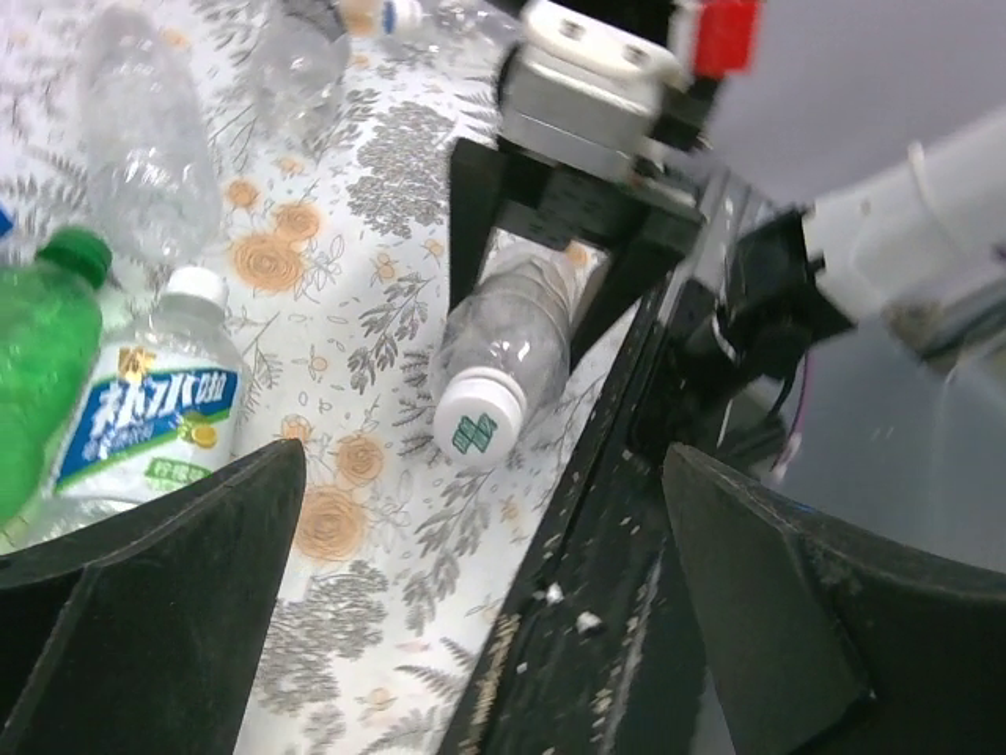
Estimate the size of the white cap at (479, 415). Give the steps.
Real size ≈ 3.5 cm
Edge pixels: (461, 463), (498, 370)
Size in the image = √((498 − 461)² + (463 − 370)²) = 100 px
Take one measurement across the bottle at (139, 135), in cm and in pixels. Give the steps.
Real size ≈ 7.0 cm
Edge pixels: (87, 147), (201, 122)
Size in the image = √((201 − 87)² + (147 − 122)²) = 117 px
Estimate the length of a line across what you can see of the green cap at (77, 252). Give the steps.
Real size ≈ 2.4 cm
Edge pixels: (69, 270), (89, 230)
Size in the image = √((89 − 69)² + (270 − 230)²) = 45 px
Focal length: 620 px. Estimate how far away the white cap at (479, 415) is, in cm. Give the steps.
Distance = focal length × real size / size in the image = 620 × 3.5 / 100 = 21.7 cm
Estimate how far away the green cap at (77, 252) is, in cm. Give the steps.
Distance = focal length × real size / size in the image = 620 × 2.4 / 45 = 33.1 cm
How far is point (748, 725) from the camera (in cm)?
10.2
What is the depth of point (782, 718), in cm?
9.1
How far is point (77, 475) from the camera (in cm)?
24.0
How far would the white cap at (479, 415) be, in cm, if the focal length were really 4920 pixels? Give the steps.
Distance = focal length × real size / size in the image = 4920 × 3.5 / 100 = 172.2 cm
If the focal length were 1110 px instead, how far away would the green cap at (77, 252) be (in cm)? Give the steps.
Distance = focal length × real size / size in the image = 1110 × 2.4 / 45 = 59.2 cm
